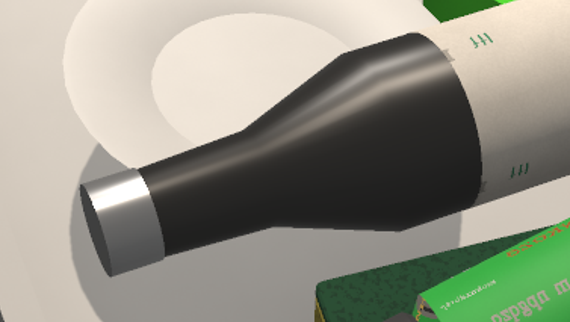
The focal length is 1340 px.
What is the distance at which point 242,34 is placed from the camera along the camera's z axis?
528 mm

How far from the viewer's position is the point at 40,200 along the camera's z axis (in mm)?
533

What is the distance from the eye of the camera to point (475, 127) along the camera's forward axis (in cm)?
41.0

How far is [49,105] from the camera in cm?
56.4

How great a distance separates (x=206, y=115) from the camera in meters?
0.493
